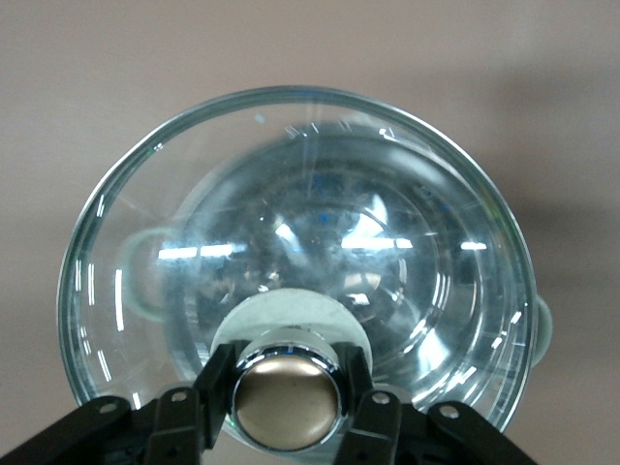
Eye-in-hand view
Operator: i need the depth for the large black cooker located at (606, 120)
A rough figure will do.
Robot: I can't find the large black cooker in this picture.
Operator: Give the pixel coordinates of the lid.
Robot: (291, 193)
